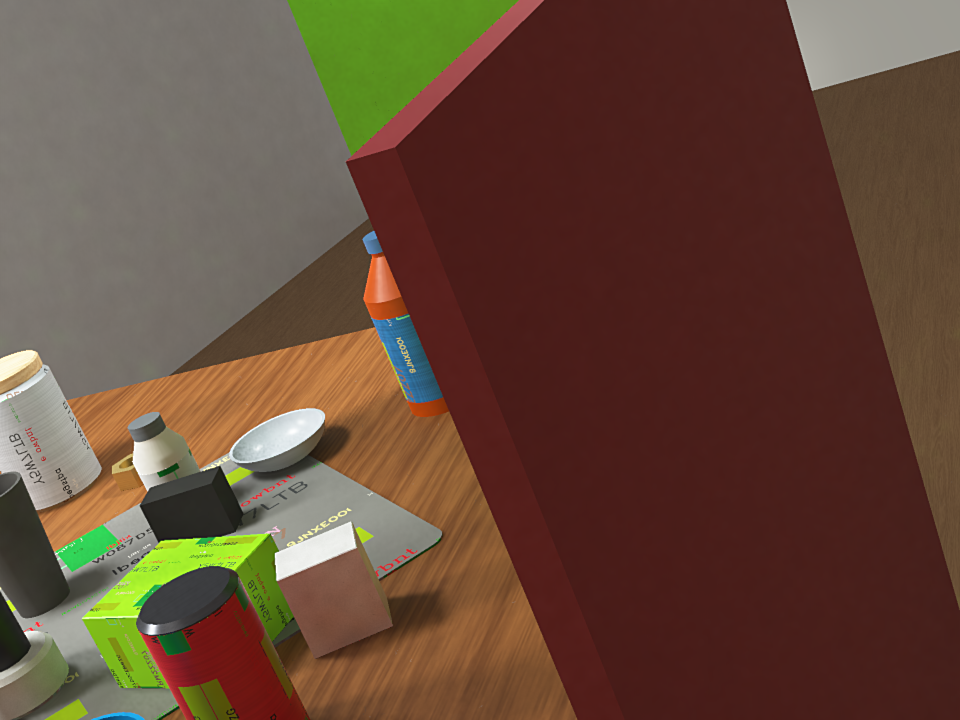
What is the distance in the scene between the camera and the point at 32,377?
4.564ft

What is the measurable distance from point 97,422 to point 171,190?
3.56m

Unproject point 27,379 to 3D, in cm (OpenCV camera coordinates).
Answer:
(-44.1, 1.9, 138.5)

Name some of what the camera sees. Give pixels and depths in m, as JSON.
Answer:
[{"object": "block", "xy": [192, 507], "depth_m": 1.197}]

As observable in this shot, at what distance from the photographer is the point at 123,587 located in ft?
3.37

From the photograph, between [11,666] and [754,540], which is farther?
[11,666]

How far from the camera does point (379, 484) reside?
1191 millimetres

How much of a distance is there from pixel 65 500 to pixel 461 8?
2.432 ft

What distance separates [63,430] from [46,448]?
25 millimetres

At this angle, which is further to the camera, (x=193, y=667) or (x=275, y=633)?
(x=275, y=633)

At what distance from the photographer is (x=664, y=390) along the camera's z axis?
2.352 ft

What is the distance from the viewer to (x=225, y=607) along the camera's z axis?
829 millimetres

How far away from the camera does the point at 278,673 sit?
862 millimetres

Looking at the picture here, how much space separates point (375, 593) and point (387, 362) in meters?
0.52

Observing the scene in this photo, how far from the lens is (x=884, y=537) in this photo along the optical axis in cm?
120.6

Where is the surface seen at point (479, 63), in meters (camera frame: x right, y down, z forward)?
(0.000, -0.120, 0.577)

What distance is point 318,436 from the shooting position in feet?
4.22

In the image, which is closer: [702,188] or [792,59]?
[702,188]
